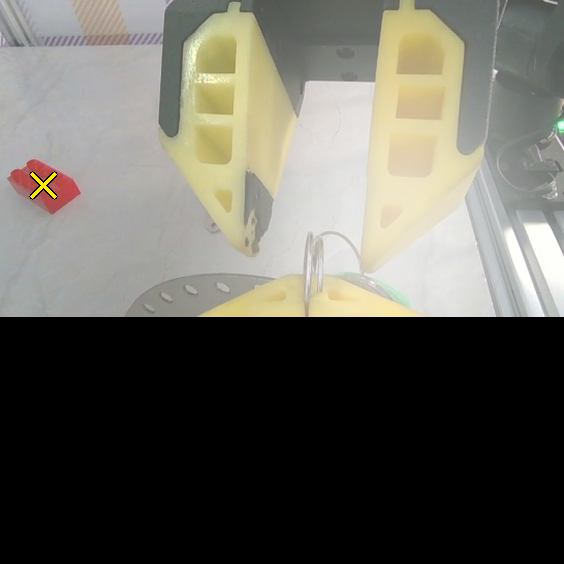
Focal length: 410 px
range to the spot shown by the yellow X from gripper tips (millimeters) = 371
